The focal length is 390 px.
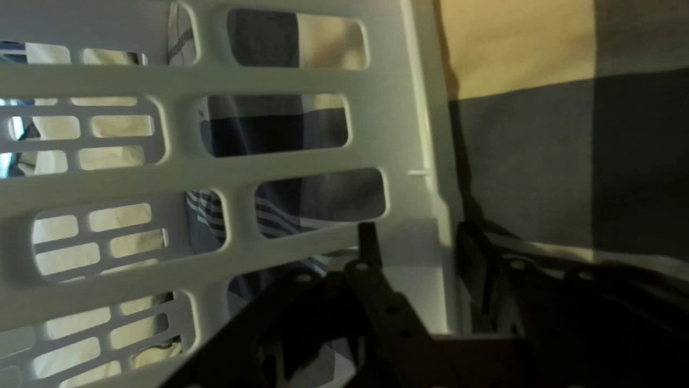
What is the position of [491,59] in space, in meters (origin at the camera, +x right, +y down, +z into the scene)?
(0.057, -0.054, 0.157)

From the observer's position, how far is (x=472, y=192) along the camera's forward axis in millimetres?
172

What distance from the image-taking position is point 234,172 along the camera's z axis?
14.1 centimetres

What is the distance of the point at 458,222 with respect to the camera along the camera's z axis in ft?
0.54

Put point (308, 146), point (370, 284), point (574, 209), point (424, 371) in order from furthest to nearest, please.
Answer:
point (308, 146) → point (574, 209) → point (370, 284) → point (424, 371)

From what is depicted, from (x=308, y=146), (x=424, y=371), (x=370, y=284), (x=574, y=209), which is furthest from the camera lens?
(x=308, y=146)

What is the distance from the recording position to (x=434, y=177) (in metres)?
0.17

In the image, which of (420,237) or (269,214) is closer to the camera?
(420,237)

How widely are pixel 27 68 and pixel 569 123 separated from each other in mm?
172

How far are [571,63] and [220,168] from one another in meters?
0.13

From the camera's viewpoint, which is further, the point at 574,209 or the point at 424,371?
the point at 574,209

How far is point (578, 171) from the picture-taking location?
141mm

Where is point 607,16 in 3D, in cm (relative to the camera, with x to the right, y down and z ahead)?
(8.3, -5.7, 12.6)

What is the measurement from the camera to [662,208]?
0.12 m

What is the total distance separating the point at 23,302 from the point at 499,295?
0.14 metres

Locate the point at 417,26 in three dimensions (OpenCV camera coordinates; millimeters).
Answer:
(29, -69, 162)

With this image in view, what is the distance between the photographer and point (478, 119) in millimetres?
166

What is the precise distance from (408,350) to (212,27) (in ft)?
0.41

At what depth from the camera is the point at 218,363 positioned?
0.09m

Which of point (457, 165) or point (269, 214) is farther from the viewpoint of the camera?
point (269, 214)

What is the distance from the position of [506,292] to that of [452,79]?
0.319 ft

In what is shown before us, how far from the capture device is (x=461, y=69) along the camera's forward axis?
0.17 metres

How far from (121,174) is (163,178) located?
0.01m
